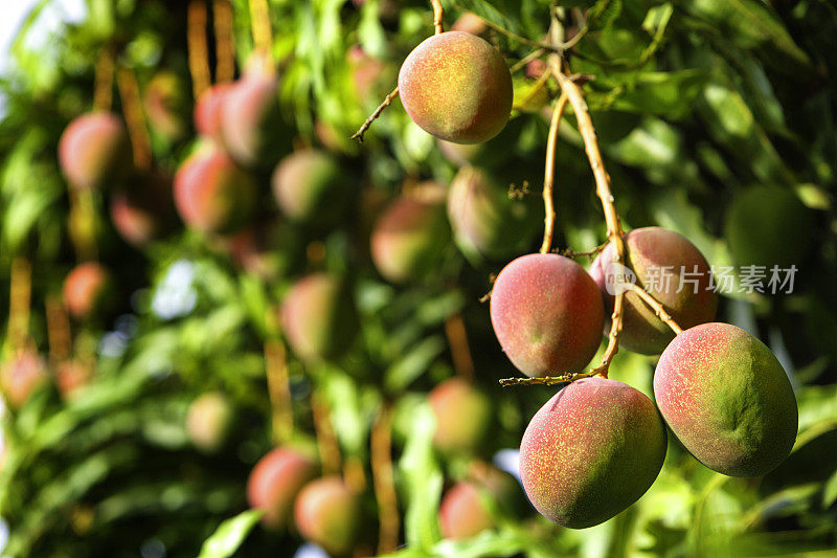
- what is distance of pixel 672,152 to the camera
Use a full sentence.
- The camera sees pixel 672,152 at a depth of 108.2cm.
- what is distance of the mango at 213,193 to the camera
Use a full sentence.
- The camera sees the mango at 213,193 at a depth of 150.8cm.
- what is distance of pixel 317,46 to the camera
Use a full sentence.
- The camera sees pixel 317,46 at a depth of 114.5cm.
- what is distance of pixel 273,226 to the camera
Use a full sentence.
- The camera sees pixel 273,226 at a depth of 157.9cm.
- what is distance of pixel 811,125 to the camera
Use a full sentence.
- The camera sees pixel 811,125 at a depth of 99.2cm.
